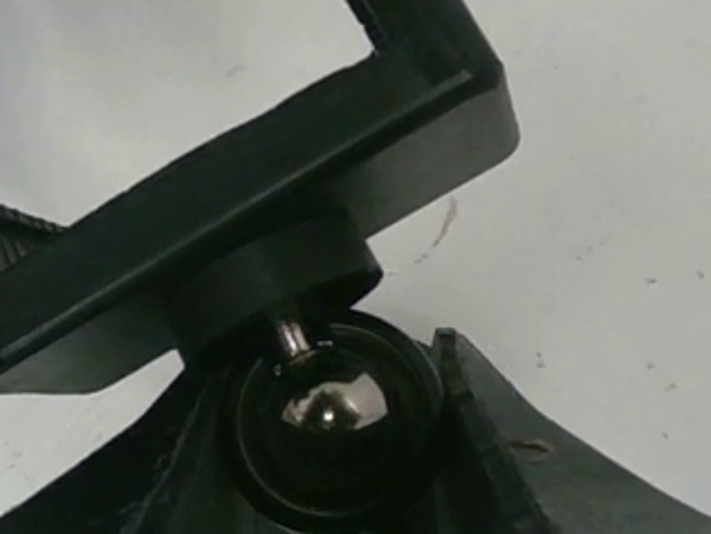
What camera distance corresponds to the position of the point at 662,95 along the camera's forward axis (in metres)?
0.35

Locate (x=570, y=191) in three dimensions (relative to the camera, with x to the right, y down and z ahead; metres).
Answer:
(0.075, -0.026, 0.339)

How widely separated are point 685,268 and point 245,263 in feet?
0.82

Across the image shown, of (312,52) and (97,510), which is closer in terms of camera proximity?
(97,510)

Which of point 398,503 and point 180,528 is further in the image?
point 398,503

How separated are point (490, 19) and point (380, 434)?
27.1 centimetres

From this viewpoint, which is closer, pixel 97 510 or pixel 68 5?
pixel 97 510

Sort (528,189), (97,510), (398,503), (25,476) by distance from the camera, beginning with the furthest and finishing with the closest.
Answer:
1. (528,189)
2. (25,476)
3. (398,503)
4. (97,510)

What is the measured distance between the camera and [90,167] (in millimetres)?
340

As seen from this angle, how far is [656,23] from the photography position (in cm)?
36.0

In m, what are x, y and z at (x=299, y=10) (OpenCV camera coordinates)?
(-0.021, -0.096, 0.359)

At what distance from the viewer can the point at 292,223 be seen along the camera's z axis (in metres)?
0.12

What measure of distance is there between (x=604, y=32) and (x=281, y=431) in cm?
28.2

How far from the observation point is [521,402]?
0.12 metres

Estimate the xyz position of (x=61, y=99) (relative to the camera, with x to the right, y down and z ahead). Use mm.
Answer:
(-106, -61, 348)

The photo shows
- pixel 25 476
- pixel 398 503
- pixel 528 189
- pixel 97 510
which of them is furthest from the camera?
pixel 528 189

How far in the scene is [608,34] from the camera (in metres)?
0.36

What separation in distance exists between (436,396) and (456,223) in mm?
220

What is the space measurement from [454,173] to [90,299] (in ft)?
0.16

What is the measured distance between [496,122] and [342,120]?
2.1 centimetres

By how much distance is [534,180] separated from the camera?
341mm

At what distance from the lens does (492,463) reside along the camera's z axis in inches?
3.84

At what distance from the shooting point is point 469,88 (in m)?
0.11
